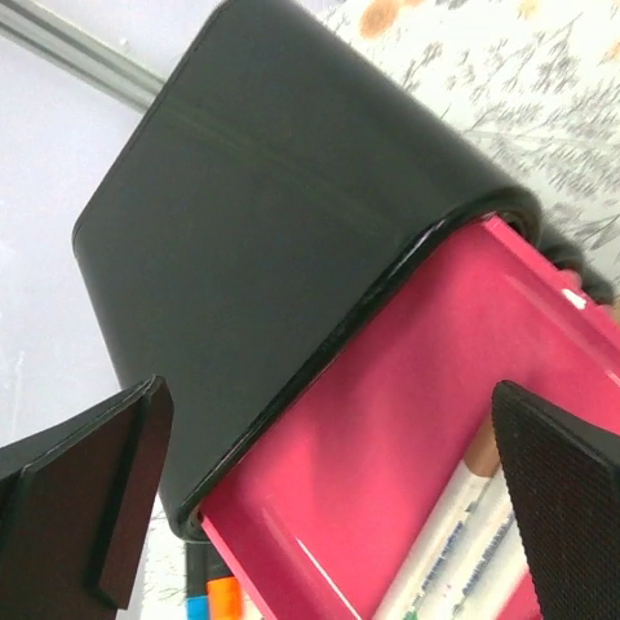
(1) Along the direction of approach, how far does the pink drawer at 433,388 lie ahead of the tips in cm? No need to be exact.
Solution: ~4 cm
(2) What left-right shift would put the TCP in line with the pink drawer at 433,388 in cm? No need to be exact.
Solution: 4 cm to the right
